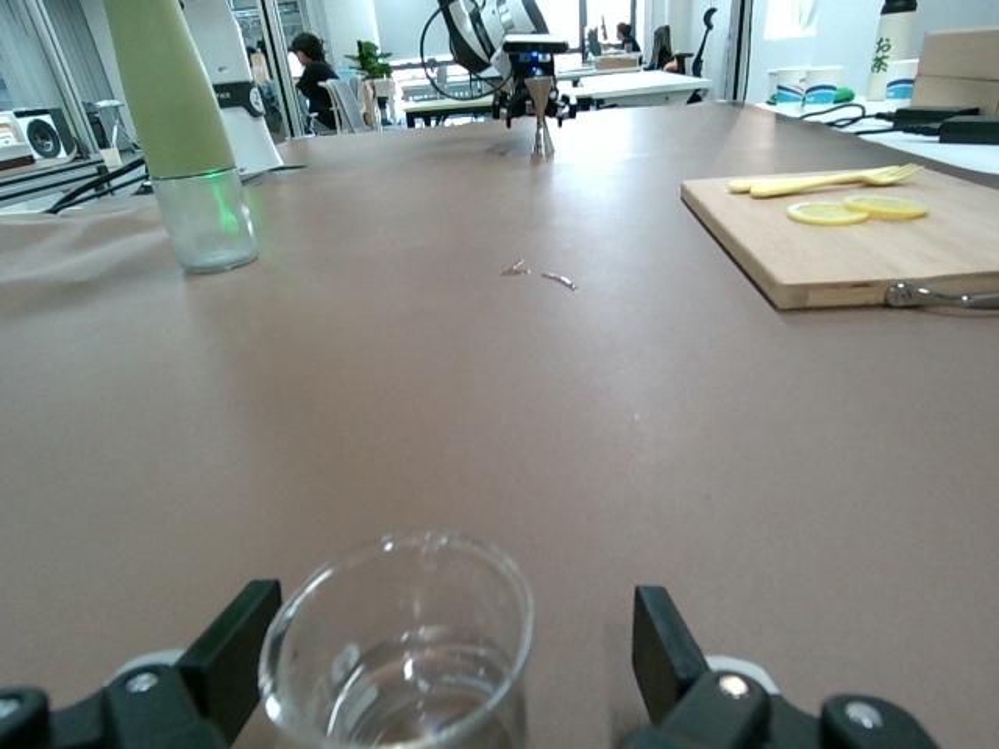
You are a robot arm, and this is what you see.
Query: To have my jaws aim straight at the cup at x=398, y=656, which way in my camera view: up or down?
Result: Down.
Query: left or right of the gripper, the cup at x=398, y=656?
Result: Left.
